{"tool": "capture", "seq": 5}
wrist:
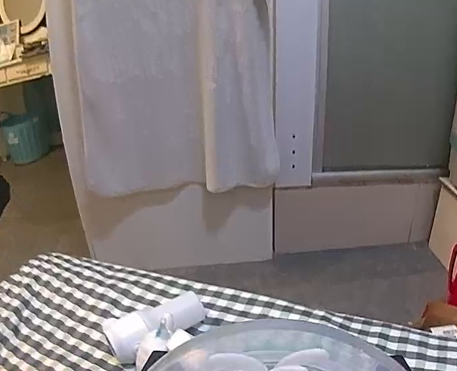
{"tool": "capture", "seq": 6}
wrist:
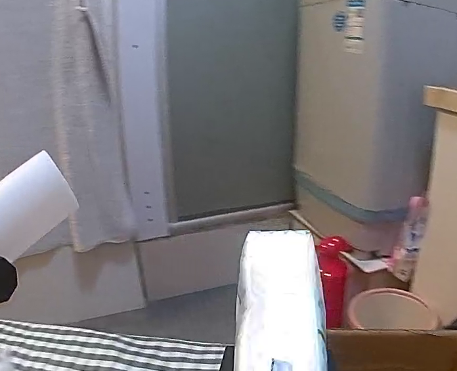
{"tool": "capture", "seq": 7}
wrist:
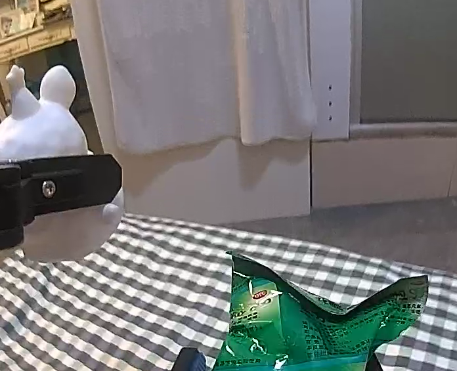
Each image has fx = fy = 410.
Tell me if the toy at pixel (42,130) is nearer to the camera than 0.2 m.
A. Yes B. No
A

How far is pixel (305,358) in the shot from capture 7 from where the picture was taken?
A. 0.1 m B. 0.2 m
A

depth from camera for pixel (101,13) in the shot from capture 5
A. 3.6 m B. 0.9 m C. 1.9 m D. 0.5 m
B

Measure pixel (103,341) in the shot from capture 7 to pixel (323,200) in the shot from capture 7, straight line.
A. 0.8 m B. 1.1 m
B

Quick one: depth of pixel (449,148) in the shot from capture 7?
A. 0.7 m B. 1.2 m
B

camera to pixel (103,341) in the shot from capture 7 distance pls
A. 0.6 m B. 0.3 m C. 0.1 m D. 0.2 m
B

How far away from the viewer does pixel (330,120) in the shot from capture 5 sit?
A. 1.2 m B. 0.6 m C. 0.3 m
A

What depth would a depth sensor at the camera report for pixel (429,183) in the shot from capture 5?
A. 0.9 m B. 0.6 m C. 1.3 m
C

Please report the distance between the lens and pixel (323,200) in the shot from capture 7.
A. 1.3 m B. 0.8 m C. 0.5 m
A

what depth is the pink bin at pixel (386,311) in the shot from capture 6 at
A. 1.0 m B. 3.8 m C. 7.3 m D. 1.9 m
A

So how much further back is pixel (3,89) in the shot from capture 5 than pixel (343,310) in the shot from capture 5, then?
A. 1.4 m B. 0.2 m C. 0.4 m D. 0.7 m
A

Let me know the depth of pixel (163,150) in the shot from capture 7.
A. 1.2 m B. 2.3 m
A

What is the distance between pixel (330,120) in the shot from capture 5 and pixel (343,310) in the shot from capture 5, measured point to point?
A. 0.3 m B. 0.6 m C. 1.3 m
B

